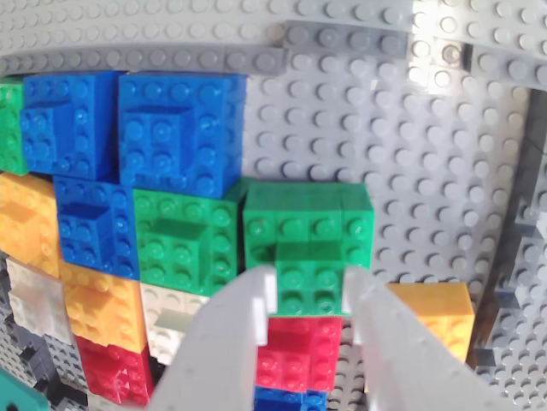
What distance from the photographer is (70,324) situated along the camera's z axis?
5.34 inches

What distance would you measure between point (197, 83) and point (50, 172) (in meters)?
0.058

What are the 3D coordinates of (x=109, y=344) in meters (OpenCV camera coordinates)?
(-0.064, 0.057, 0.146)

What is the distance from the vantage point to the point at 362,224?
109mm

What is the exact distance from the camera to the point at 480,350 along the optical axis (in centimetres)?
13.0

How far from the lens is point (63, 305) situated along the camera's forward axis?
5.73 inches

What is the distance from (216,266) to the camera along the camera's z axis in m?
0.125

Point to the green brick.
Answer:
[309, 276]

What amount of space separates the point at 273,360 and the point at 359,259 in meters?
0.040

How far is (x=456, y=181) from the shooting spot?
0.125 metres

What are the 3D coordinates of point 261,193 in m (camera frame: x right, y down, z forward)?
(-0.007, 0.002, 0.121)

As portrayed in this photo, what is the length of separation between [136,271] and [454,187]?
0.096m

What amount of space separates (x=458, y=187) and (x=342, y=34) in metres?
0.054

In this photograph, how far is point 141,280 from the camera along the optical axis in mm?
129

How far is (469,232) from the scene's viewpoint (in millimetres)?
130
